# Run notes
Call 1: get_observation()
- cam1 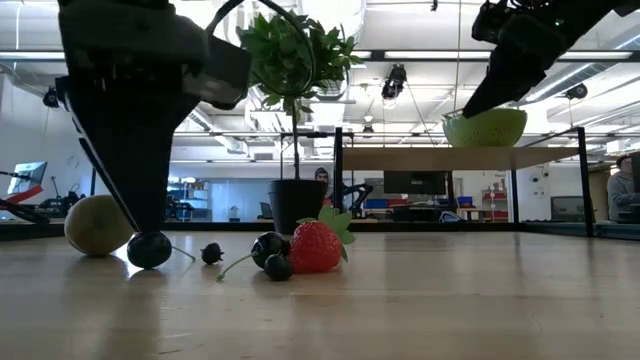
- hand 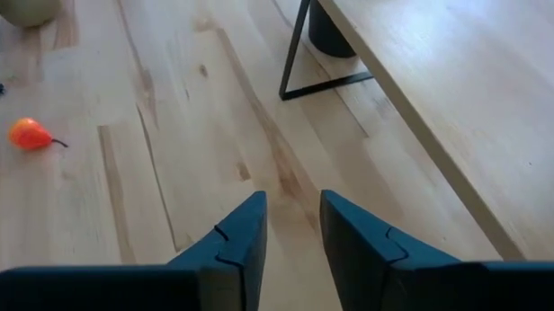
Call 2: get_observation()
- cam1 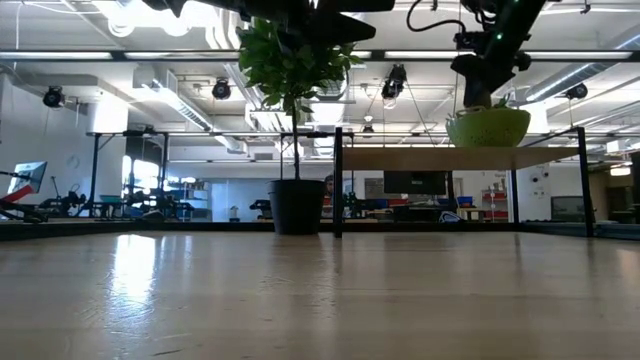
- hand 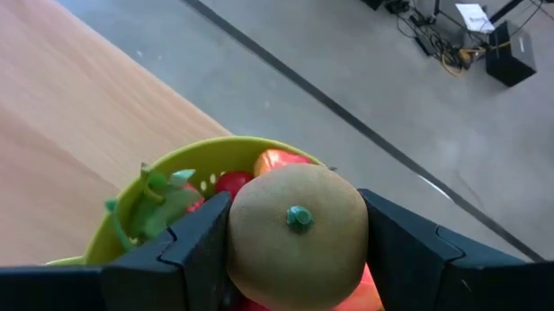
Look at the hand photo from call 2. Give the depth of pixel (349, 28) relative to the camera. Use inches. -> 82.6 in.
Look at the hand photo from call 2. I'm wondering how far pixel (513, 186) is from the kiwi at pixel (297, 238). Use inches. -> 102.1 in.
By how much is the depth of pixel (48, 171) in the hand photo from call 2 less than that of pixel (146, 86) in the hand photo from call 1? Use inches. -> 5.9 in.
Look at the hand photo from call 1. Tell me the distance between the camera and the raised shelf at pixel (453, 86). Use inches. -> 7.2 in.
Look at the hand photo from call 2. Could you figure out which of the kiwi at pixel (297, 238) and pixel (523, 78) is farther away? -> Pixel (523, 78).
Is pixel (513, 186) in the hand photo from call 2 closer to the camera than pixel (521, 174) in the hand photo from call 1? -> No.
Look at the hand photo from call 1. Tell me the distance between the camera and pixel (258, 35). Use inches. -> 15.6 in.
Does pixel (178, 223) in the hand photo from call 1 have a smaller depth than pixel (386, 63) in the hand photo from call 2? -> Yes.
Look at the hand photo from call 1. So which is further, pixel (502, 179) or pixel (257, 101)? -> Pixel (257, 101).
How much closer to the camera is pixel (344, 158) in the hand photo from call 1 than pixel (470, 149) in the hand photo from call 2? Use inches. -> 68.2 in.
